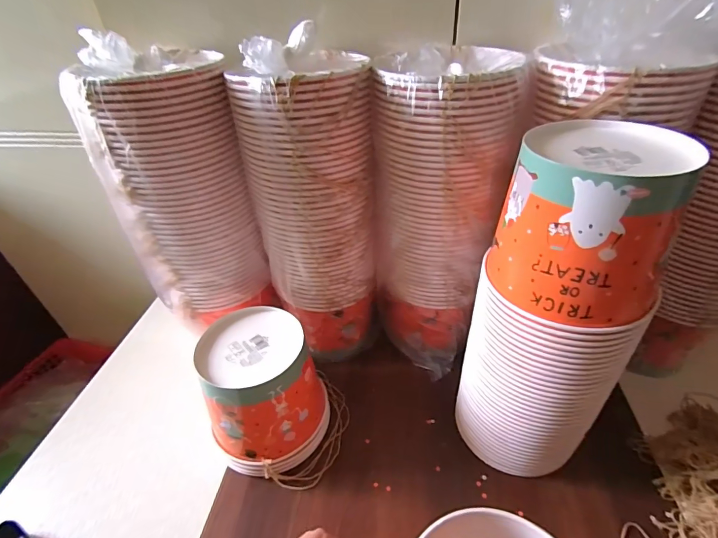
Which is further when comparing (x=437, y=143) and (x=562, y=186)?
(x=437, y=143)

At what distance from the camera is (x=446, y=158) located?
0.41 meters

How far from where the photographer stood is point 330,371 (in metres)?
0.62

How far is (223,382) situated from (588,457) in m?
0.47

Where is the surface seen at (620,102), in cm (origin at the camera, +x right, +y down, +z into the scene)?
(24.6, -15.7, 35.7)

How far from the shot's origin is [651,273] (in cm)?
30.6

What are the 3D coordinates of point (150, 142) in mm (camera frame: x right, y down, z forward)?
(-229, -139, 428)

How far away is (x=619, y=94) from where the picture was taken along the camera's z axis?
356mm

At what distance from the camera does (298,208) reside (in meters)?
0.46

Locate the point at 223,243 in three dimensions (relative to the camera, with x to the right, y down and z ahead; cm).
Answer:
(-18.4, -3.5, 52.6)

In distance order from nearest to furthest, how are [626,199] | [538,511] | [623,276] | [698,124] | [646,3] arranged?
[626,199] → [623,276] → [646,3] → [698,124] → [538,511]

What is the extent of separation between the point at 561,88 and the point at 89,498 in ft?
2.40

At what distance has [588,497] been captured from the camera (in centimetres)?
46.4

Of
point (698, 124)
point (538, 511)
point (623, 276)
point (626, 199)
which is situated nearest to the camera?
point (626, 199)

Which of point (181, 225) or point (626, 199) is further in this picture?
point (181, 225)

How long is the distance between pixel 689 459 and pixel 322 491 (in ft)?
1.46

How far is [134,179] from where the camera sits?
0.45 meters

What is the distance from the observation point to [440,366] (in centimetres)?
63.1

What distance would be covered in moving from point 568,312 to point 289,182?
31.4 centimetres

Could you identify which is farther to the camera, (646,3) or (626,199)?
(646,3)

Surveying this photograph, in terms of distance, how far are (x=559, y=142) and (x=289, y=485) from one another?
19.58 inches

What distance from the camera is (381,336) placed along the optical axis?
659 millimetres

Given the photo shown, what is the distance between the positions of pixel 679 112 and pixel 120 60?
58.4 centimetres
